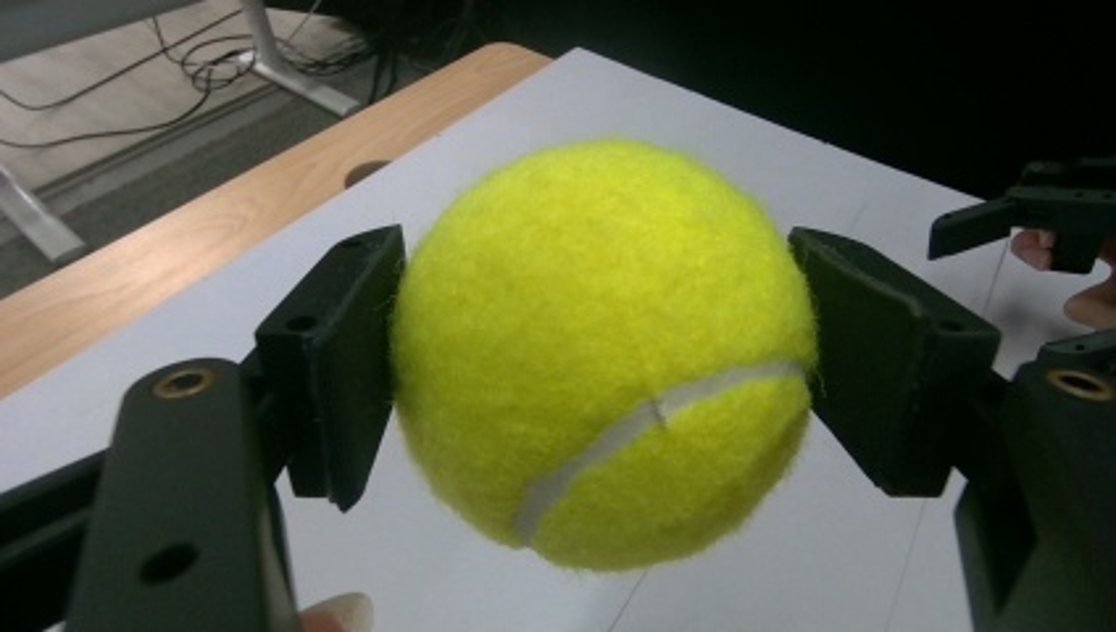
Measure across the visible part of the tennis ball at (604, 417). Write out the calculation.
Real span ≈ 5.4 cm
Endpoints: (604, 140), (604, 570)
Apparent span = 570 − 140 = 430 px
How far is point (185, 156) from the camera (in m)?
1.535
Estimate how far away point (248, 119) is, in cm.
166.5
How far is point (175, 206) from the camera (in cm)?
139.7
